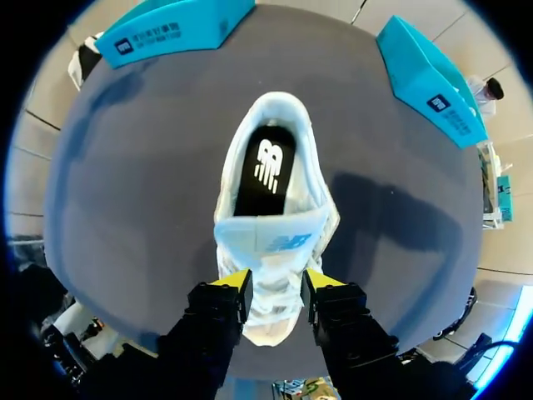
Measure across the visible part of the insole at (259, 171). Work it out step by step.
Physical size: about 4.6 cm
Endpoints: (242, 168), (289, 177)
Size in pixels = sqrt((289 - 242)^2 + (177 - 168)^2) = 48 px
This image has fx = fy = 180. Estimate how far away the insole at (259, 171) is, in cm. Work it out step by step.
Distance = focal length * physical size / size in pixels = 180 * 4.6 / 48 = 17.2 cm
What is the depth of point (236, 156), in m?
0.153
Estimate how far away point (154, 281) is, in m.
0.207
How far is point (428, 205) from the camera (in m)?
0.279
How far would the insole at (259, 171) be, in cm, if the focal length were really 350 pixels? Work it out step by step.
Distance = focal length * physical size / size in pixels = 350 * 4.6 / 48 = 33.5 cm
